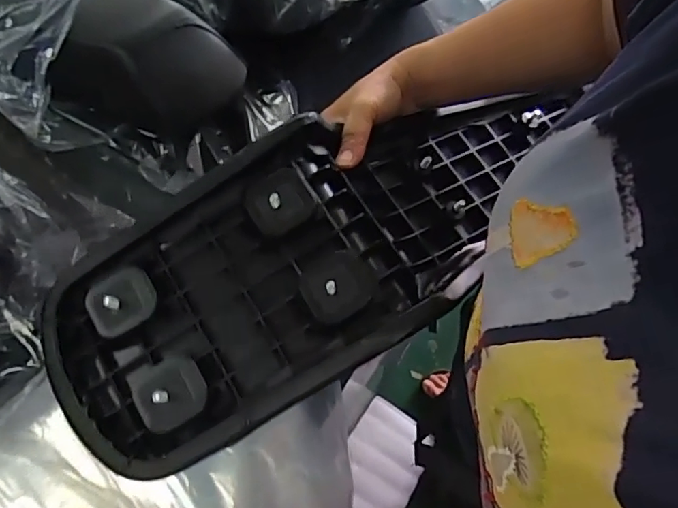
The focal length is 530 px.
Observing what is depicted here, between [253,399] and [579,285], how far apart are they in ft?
0.759

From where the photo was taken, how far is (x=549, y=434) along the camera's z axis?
23.0cm

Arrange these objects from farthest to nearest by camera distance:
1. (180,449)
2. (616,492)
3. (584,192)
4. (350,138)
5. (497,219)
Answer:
(350,138) > (180,449) > (497,219) > (584,192) > (616,492)

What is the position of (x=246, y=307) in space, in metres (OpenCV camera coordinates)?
(-0.070, 0.040, 0.398)

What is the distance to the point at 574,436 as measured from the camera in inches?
8.71

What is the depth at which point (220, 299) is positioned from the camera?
0.400 metres

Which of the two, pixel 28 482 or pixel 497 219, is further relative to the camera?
pixel 28 482

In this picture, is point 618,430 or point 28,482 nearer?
point 618,430

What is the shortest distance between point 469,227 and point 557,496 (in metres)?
0.296

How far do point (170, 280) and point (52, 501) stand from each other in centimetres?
24.7

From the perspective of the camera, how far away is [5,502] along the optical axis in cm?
46.8

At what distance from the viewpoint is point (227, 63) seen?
0.512m

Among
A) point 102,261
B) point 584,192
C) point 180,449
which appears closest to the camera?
point 584,192

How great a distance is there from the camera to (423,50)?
1.552 ft

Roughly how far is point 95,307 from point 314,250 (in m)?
0.170

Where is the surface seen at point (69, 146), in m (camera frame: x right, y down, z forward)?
(-0.248, -0.099, 0.484)

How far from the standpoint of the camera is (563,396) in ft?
0.767

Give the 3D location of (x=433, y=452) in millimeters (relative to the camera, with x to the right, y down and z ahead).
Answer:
(204, 432, 1161)

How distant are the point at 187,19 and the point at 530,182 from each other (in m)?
0.353

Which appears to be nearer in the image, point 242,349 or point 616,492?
point 616,492

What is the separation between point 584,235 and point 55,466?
1.591 ft

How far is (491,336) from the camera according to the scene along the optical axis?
282 millimetres

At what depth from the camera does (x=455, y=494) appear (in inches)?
43.89
